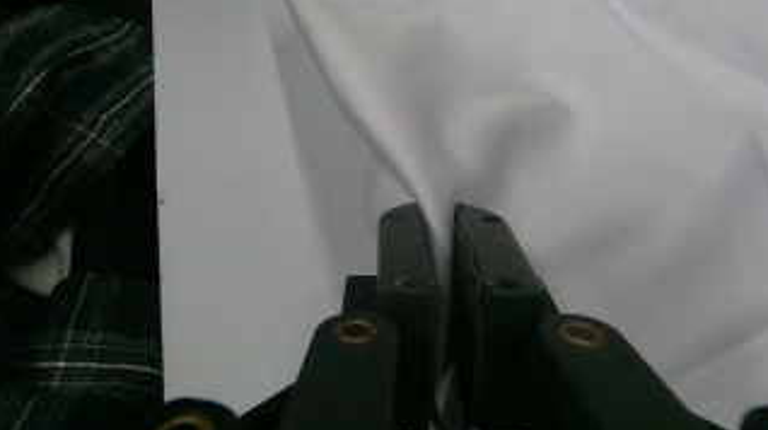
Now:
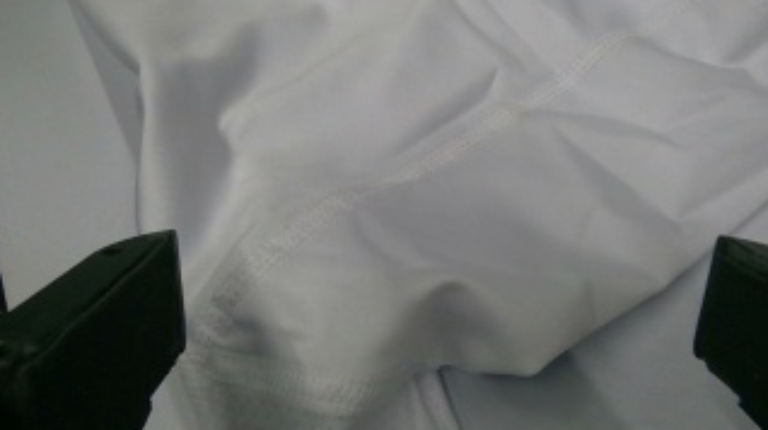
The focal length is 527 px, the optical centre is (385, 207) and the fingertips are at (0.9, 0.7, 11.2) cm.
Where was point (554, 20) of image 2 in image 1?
out of view
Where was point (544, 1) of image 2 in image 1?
out of view
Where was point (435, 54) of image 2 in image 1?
[731, 236]
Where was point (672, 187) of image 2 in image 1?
out of view
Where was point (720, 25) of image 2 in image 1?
out of view
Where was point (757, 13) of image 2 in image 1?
out of view
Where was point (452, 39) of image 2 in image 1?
[756, 219]
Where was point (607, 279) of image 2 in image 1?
out of view
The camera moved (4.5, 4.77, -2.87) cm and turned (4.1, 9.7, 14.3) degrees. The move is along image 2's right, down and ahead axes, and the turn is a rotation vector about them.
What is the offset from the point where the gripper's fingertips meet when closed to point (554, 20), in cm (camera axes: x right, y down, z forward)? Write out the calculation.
Same point in image 1: out of view, so can't triangulate
Depth ≈ 16.4 cm
Right of the camera = (x - centre x) × depth / focal length = (554 - 385) × 16.4 / 527 = 5.3 cm
Down from the camera = (y - centre y) × depth / focal length = (20 - 207) × 16.4 / 527 = -5.8 cm
Offset = (right, down, depth) - fingertips = (5.3, -5.8, 16.4) - (0.9, 0.7, 11.2) = (4.4, -6.5, 5.2) cm
Would the fingertips close on that exact spot? no
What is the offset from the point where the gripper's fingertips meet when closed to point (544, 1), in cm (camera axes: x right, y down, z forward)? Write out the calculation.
Same point in image 1: out of view, so can't triangulate
Depth ≈ 17.0 cm
Right of the camera = (x - centre x) × depth / focal length = (544 - 385) × 17.0 / 527 = 5.1 cm
Down from the camera = (y - centre y) × depth / focal length = (1 - 207) × 17.0 / 527 = -6.6 cm
Offset = (right, down, depth) - fingertips = (5.1, -6.6, 17.0) - (0.9, 0.7, 11.2) = (4.2, -7.3, 5.8) cm
Would the fingertips close on that exact spot? no
